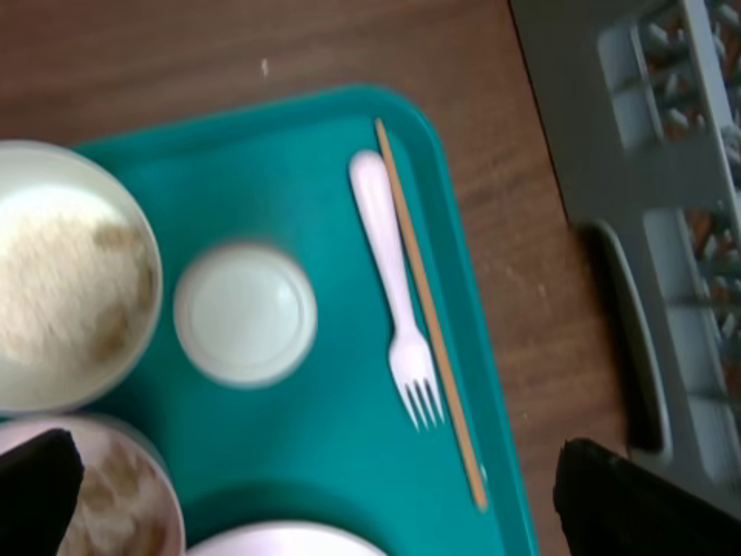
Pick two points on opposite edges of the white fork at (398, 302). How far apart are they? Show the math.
Actual size ≈ 16.5 cm
Edges: (366, 152), (424, 425)
Apparent size = √((424 − 366)² + (425 − 152)²) = 279 px
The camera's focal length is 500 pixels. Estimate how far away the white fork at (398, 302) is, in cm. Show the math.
Depth = focal length × actual size ÷ apparent size = 500 × 16.5 ÷ 279 = 29.6 cm
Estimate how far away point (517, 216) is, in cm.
31.1
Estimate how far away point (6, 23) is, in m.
0.26
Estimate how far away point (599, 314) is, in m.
0.32
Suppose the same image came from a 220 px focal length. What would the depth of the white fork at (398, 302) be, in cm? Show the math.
Depth = focal length × actual size ÷ apparent size = 220 × 16.5 ÷ 279 = 13.0 cm
